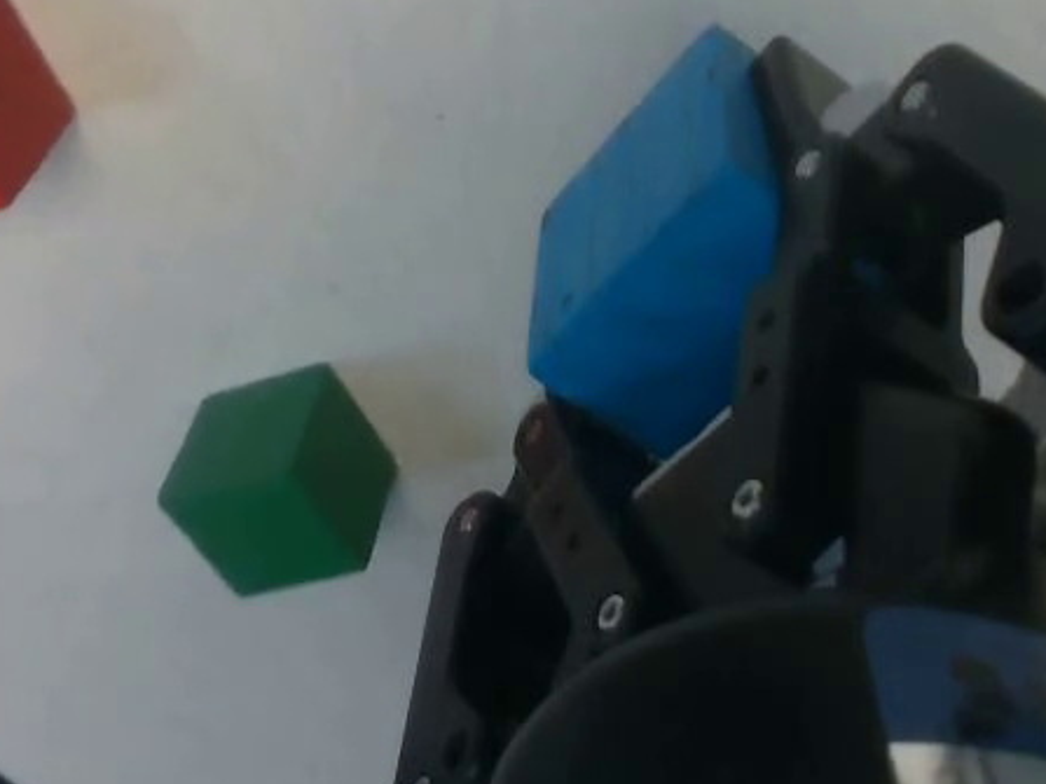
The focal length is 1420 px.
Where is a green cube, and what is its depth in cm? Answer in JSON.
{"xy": [281, 473], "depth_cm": 42.1}
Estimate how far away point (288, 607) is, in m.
0.546
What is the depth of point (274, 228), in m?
0.423
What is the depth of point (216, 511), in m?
0.435
